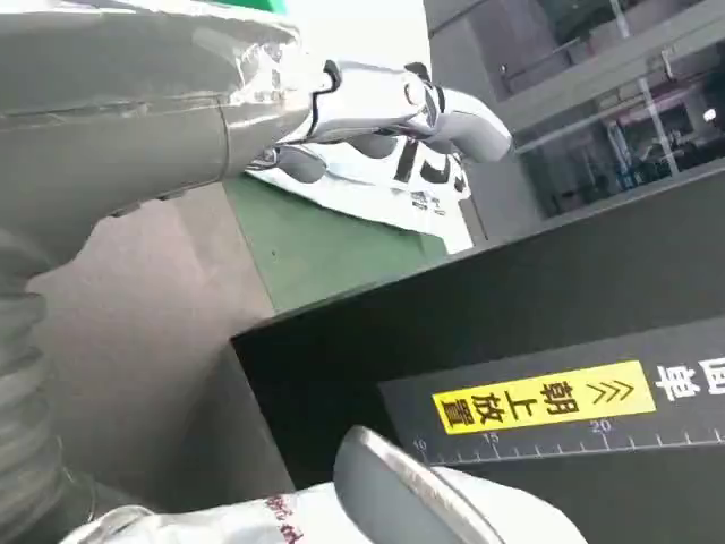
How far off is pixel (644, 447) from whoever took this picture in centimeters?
18.1
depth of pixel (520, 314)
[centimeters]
19.5
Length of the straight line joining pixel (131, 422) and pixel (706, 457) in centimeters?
24.5
